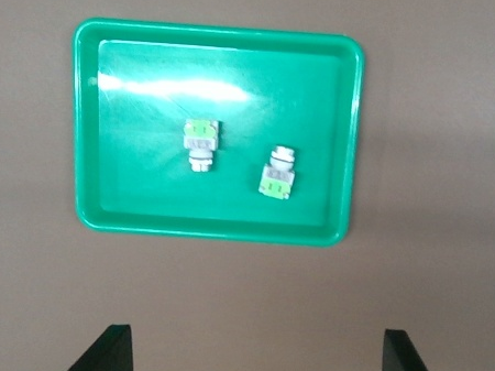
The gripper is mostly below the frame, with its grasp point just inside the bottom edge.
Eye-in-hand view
Q1. What's the distance from the claw tips to the green tray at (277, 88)?
A1. Estimated at 40.2 cm.

